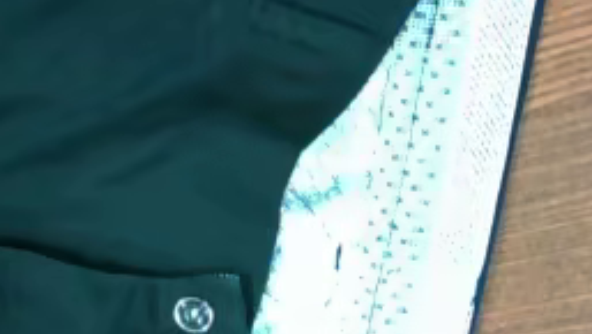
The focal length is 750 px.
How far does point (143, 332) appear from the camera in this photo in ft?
0.989

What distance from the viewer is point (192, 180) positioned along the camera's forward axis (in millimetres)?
290

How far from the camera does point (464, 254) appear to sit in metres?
0.279

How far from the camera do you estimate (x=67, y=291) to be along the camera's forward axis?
0.306m

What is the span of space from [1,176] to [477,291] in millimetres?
196

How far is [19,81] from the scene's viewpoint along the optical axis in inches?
11.79

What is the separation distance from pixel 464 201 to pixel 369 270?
0.042 m

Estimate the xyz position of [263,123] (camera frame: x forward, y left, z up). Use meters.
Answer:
(0.286, 0.013, 0.017)

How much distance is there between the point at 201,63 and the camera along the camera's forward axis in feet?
0.941

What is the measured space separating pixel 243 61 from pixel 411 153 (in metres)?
0.070

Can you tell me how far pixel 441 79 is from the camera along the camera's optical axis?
0.276 meters

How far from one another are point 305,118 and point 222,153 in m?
0.034

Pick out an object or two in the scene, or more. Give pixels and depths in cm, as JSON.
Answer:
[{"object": "small button", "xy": [194, 314], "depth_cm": 29.6}]

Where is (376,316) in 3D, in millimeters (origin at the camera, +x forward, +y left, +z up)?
(287, -28, -56)

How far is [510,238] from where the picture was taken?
27.6 centimetres
